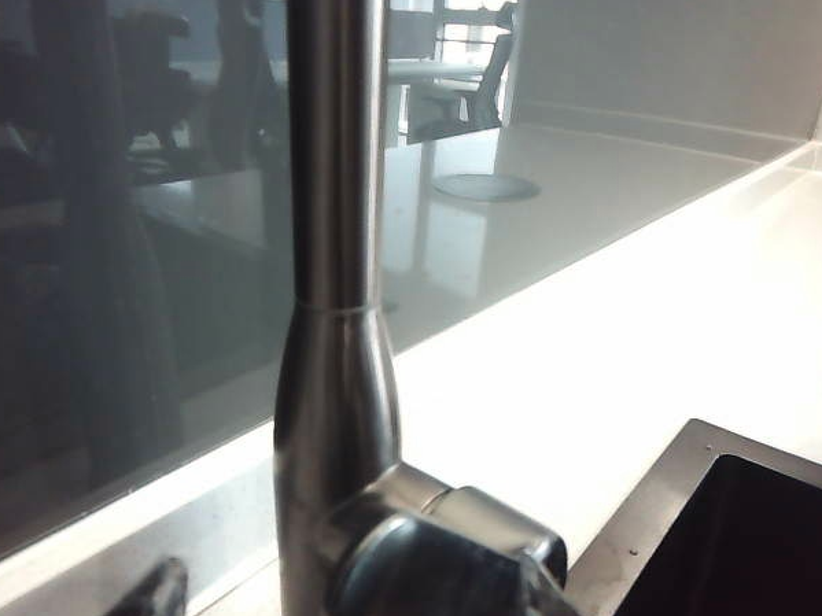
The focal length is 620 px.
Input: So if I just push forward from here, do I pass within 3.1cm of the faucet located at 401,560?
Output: no
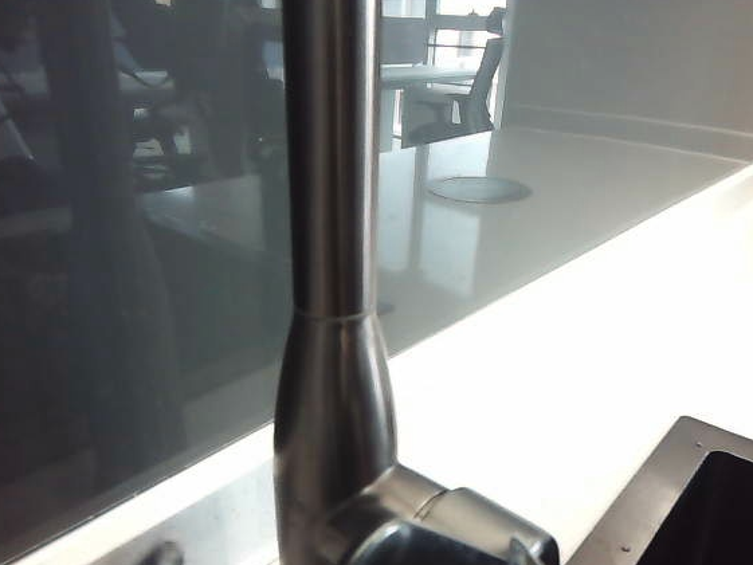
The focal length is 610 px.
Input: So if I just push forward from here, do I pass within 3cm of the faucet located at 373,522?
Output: no
